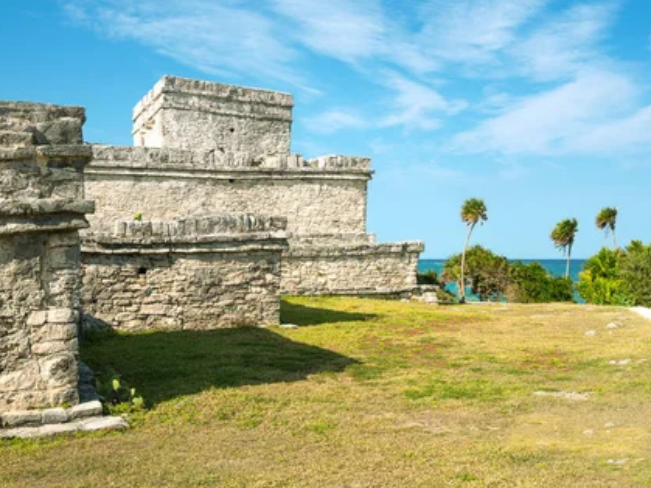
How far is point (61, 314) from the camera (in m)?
6.910
